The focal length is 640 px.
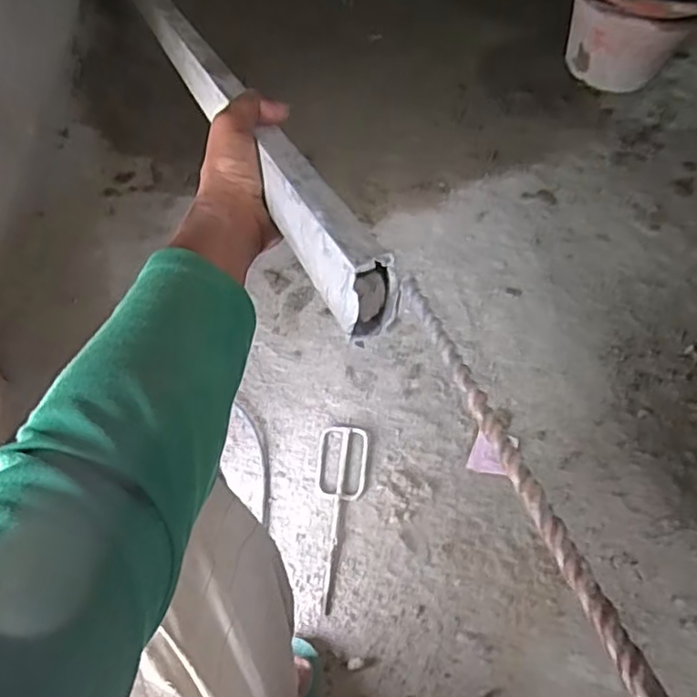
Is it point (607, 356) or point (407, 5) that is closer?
point (607, 356)

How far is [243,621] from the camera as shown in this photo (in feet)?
1.230

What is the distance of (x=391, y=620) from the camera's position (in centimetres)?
73.0

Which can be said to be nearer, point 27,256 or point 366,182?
point 27,256

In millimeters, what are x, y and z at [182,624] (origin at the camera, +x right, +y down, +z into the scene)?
(-94, 157, 347)

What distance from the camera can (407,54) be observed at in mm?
1313

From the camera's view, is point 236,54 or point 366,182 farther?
point 236,54

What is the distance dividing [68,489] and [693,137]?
50.20 inches

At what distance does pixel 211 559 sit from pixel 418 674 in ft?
1.435

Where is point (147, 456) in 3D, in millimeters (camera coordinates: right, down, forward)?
(-96, 52, 295)

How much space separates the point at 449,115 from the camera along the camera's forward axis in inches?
48.35

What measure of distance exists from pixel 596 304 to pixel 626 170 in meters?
0.293

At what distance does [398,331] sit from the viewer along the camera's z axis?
37.38 inches

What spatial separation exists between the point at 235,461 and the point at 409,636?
11.86 inches

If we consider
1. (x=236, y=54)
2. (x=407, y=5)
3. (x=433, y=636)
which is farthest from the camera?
(x=407, y=5)

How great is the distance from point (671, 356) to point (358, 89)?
72.9cm

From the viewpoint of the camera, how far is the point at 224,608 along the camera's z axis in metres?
0.367

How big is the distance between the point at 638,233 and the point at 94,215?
886mm

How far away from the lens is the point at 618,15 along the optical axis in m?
1.135

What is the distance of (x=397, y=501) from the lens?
0.812 meters

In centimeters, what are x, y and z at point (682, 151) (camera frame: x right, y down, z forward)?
(57.5, -33.7, 119.2)

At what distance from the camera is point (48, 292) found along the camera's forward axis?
3.344 feet

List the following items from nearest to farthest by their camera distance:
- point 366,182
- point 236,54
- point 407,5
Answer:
point 366,182, point 236,54, point 407,5
